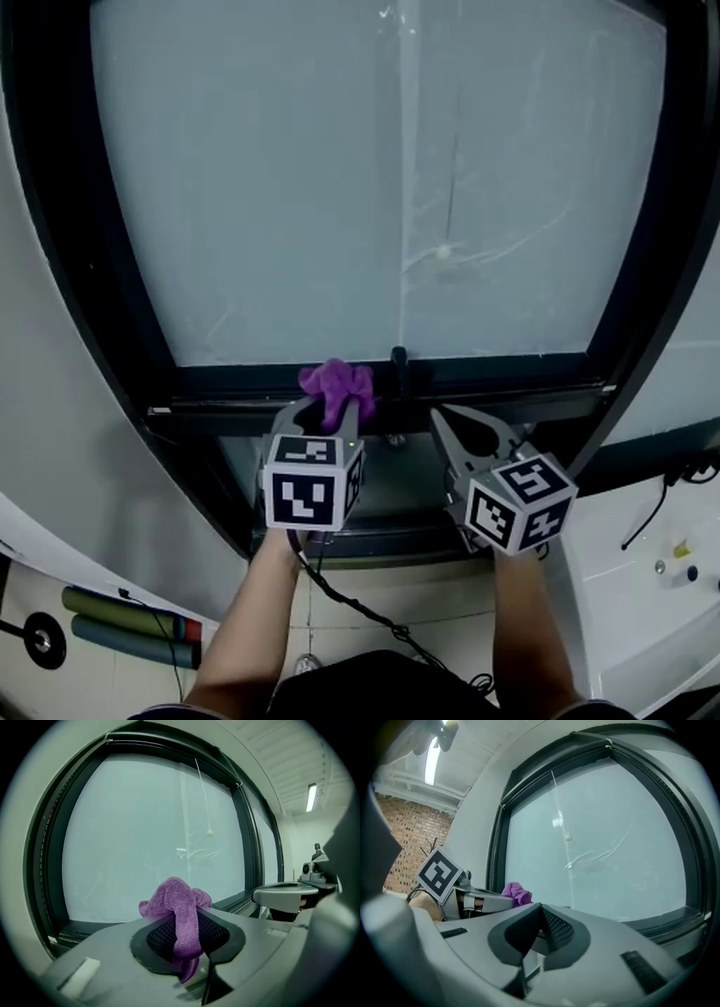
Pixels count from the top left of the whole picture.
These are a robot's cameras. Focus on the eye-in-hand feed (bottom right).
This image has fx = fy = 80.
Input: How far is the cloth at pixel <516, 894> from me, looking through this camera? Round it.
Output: 0.18m.
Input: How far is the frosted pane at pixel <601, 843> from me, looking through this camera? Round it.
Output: 0.22m.
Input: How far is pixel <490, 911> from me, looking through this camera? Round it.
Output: 0.13m.
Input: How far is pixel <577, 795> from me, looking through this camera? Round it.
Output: 0.29m.
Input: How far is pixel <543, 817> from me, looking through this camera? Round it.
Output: 0.39m.
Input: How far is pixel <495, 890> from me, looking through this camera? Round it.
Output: 0.44m.
